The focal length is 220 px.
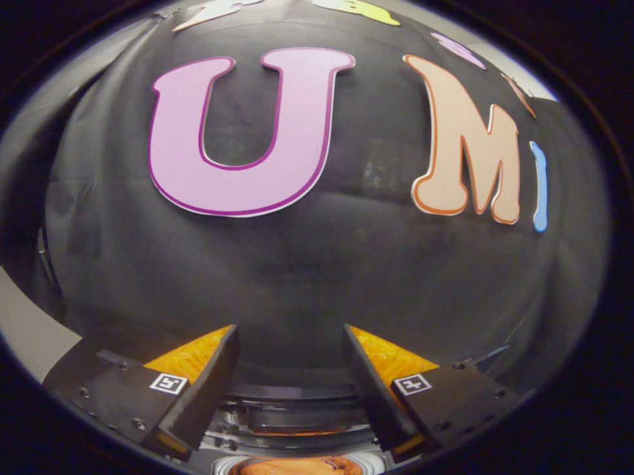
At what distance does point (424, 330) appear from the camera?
1.112 feet

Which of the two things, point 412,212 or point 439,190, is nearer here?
point 439,190

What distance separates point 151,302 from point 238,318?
0.185 meters

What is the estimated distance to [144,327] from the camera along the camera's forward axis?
31.8 centimetres

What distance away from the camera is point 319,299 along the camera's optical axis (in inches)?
11.92

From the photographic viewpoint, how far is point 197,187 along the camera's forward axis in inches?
9.72

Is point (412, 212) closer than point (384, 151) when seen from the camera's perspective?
No

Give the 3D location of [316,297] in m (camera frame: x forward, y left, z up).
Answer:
(0.302, 0.000, -0.100)

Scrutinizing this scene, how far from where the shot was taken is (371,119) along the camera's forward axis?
22.0 cm

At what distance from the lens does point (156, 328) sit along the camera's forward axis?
32.3 centimetres

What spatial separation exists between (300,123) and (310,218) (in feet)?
0.442

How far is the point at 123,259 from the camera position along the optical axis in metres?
0.273

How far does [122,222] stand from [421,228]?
1.547ft

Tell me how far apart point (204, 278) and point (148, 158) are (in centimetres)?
23.5

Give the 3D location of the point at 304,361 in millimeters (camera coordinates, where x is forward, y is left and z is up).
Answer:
(341, 18, -264)

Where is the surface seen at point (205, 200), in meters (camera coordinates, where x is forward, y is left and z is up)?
(0.252, 0.144, 0.057)

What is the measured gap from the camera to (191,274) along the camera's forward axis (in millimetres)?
287

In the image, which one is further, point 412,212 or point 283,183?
point 412,212

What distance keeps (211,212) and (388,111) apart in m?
0.273

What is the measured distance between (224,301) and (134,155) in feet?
1.039

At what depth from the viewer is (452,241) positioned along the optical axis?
0.932 feet
